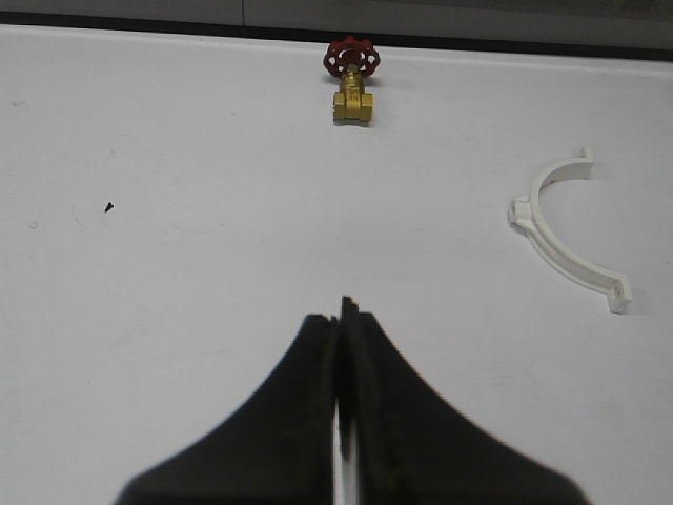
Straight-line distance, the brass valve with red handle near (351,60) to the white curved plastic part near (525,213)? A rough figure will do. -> 21 centimetres
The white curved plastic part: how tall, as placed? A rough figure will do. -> I'd say 2 centimetres.
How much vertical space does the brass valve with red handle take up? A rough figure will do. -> I'd say 4 centimetres.
